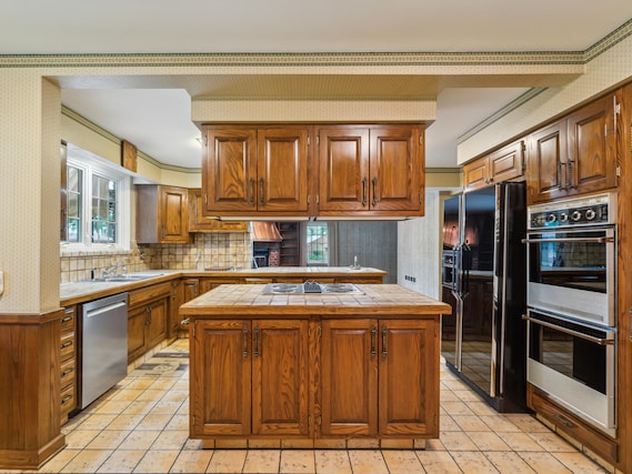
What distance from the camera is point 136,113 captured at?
3136 mm

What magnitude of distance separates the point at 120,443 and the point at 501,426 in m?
2.52

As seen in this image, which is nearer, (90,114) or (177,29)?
(177,29)

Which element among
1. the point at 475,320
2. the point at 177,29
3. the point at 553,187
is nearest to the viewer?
the point at 177,29

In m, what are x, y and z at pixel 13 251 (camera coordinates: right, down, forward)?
(-1.76, 0.08, 2.06)

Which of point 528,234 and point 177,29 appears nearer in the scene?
point 177,29

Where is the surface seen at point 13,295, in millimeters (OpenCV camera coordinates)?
(-1756, 342, 2056)

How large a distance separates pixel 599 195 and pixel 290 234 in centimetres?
597

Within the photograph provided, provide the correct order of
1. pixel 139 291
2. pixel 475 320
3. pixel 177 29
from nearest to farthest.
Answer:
pixel 177 29, pixel 475 320, pixel 139 291

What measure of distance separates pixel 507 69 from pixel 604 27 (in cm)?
46

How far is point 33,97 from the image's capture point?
2.09 meters

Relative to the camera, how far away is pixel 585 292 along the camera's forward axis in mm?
2198

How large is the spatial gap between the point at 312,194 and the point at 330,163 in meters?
0.25

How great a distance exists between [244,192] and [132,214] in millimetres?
2807

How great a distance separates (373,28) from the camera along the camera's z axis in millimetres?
1935

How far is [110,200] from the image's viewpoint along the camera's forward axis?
4.32m

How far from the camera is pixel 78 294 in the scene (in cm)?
257

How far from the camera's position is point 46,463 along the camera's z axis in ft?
6.70

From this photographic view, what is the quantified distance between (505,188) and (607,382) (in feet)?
4.49

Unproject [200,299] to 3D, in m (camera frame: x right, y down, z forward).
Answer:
(-0.76, 0.41, 2.37)

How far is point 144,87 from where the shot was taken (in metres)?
2.32

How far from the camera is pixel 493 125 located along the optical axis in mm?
3259

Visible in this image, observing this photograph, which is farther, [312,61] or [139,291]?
[139,291]
